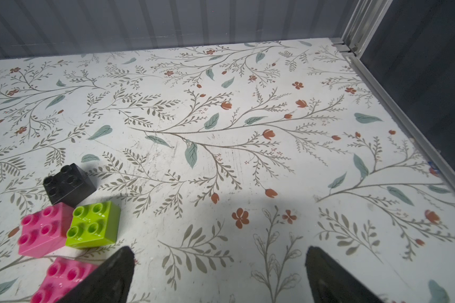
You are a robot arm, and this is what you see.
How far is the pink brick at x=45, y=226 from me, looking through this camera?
5.9 inches.
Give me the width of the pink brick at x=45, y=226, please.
1.5 inches.
